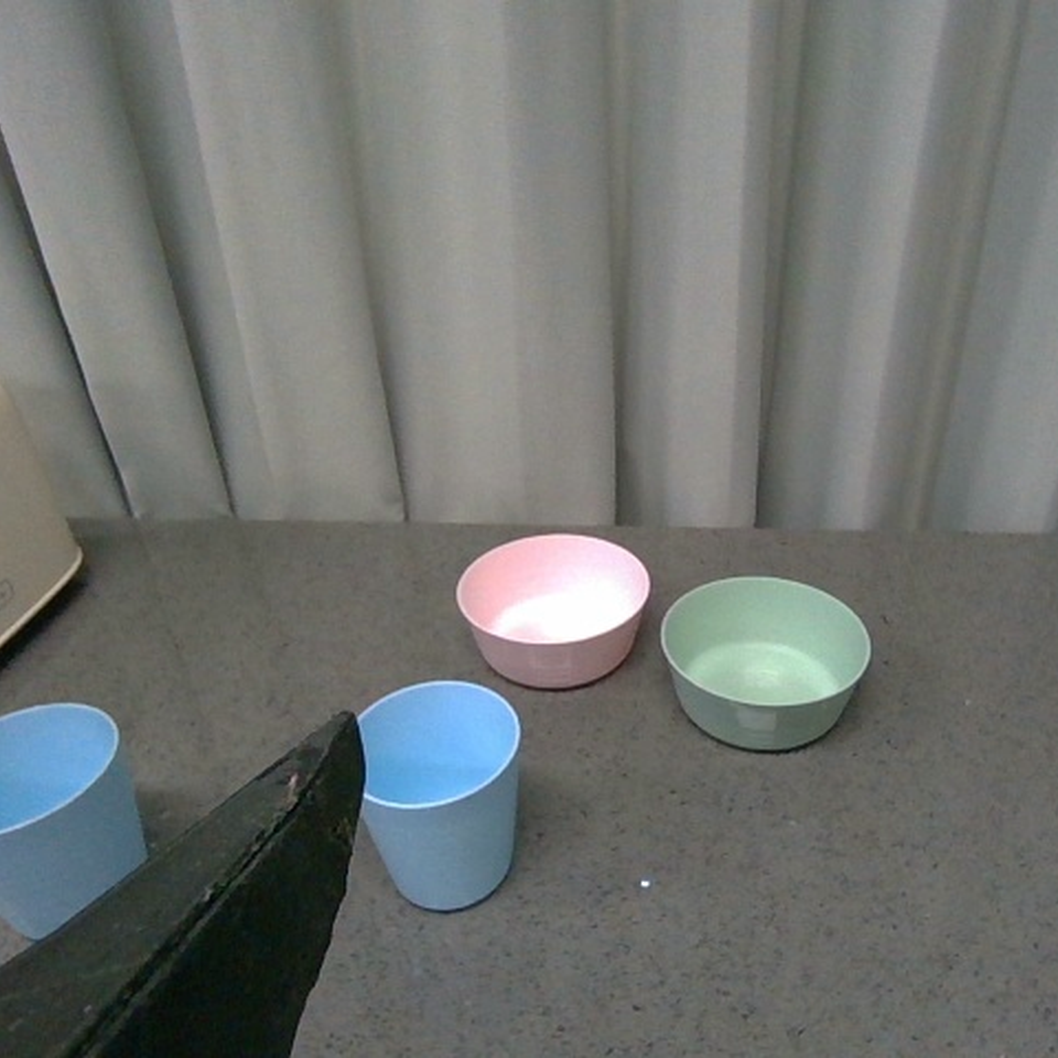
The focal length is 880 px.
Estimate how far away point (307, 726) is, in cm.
50.9
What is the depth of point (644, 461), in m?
0.708
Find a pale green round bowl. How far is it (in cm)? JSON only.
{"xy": [768, 651], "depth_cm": 55.5}
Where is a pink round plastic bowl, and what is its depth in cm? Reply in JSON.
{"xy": [552, 605], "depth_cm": 60.1}
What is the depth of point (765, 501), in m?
0.736
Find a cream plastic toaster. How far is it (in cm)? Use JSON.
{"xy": [3, 549], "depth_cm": 55.0}
